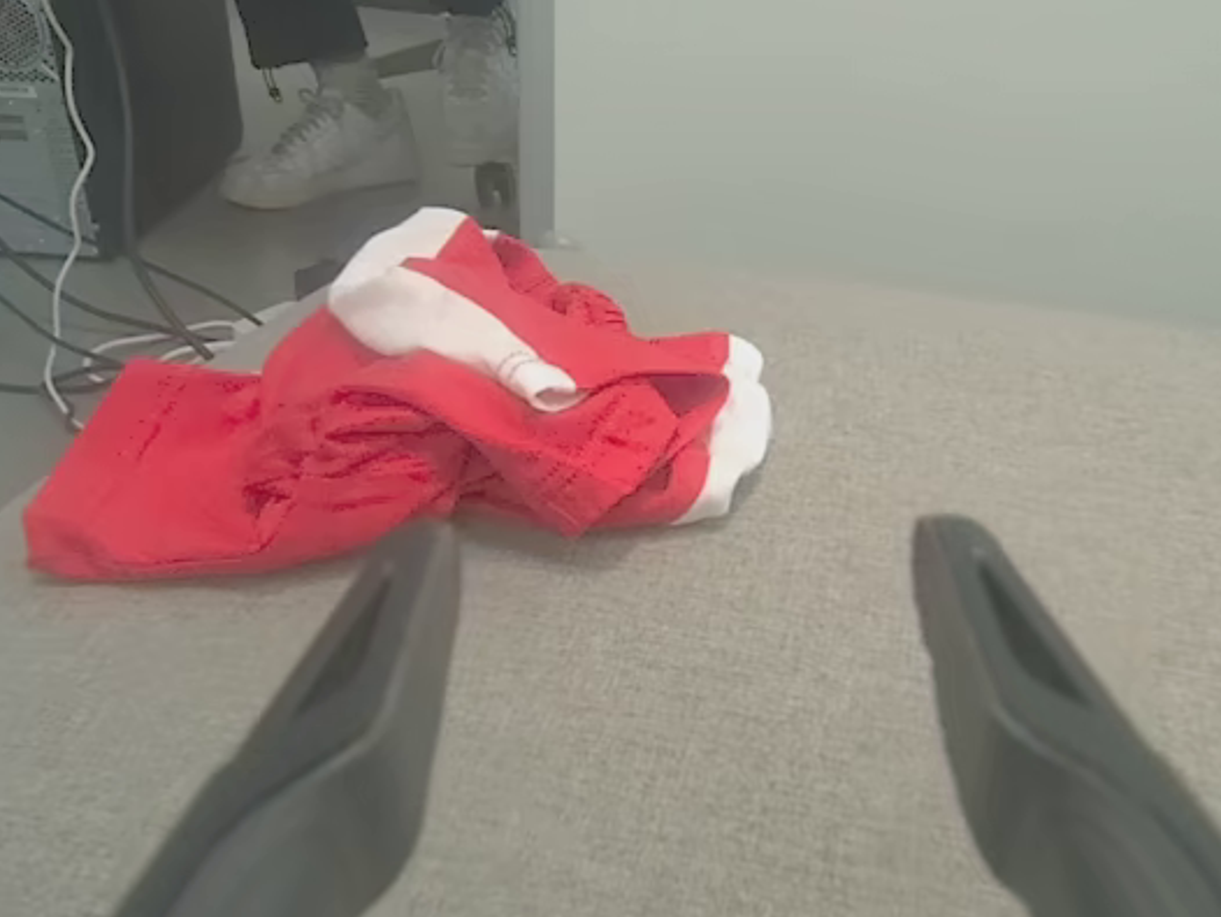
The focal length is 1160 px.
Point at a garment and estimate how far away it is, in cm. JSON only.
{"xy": [463, 388], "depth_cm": 30.5}
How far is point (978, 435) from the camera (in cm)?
38.3
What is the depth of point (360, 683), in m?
0.085
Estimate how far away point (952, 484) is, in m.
0.357
